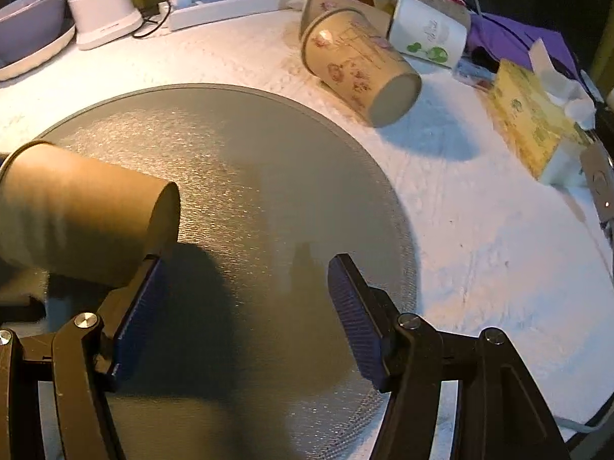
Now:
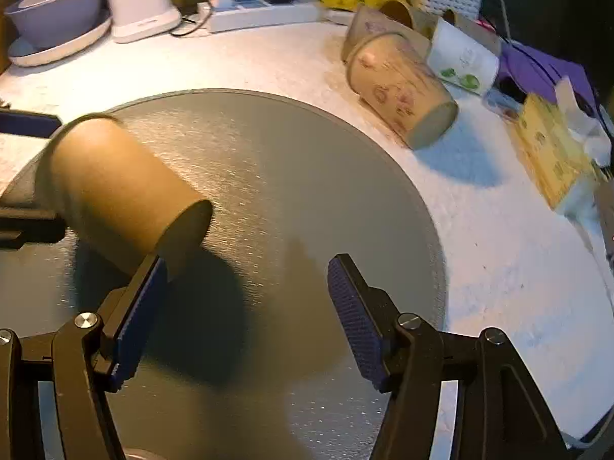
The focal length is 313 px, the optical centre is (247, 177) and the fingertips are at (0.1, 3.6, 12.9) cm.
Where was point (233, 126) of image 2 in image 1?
[194, 120]
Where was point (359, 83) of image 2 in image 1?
[314, 64]
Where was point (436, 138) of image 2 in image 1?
[401, 113]
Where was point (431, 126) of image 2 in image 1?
[392, 101]
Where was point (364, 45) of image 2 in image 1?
[316, 24]
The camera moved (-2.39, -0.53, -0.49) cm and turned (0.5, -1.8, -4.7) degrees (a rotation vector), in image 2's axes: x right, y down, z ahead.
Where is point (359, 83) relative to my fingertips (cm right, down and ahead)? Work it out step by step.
In image 1: (314, 64)
Lens distortion: too large to triangulate
Depth by eye ≈ 23.9 cm
Right of the camera ≈ 9.3 cm
Down from the camera ≈ -7.8 cm
Offset = (right, down, depth) - fingertips = (9.3, -7.8, 23.9) - (0.1, 3.6, 12.9) = (9.2, -11.4, 11.0) cm
Is that point where the fingertips would close? no
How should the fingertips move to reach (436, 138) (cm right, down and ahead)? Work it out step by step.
In image 1: (401, 113)
Lens distortion: too large to triangulate
Depth by eye ≈ 22.0 cm
Right of the camera ≈ 15.5 cm
Down from the camera ≈ -3.2 cm
Offset = (right, down, depth) - fingertips = (15.5, -3.2, 22.0) - (0.1, 3.6, 12.9) = (15.4, -6.8, 9.1) cm
Is that point where the fingertips would close? no
